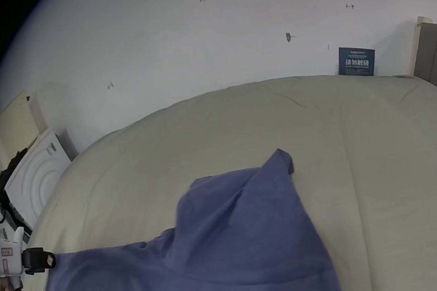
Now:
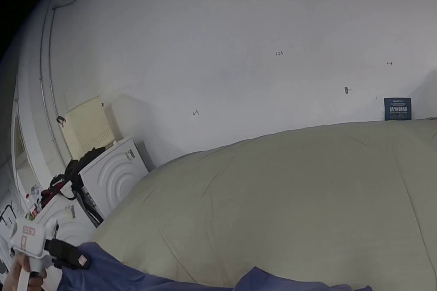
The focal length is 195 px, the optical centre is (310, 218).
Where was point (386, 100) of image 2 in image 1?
[341, 50]
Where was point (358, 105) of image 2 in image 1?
[304, 57]
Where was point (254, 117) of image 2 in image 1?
[172, 81]
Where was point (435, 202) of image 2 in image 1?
[412, 228]
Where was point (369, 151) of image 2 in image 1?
[302, 115]
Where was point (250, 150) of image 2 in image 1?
[154, 125]
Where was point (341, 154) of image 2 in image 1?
[256, 123]
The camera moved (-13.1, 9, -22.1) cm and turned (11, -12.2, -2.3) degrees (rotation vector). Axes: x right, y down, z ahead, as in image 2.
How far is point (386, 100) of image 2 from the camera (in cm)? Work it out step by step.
Match in image 1: (341, 50)
Lens distortion: too large to triangulate
Estimated depth ≈ 98.1 cm
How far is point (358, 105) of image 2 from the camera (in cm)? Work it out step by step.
Match in image 1: (304, 57)
Lens distortion: too large to triangulate
Estimated depth ≈ 102.4 cm
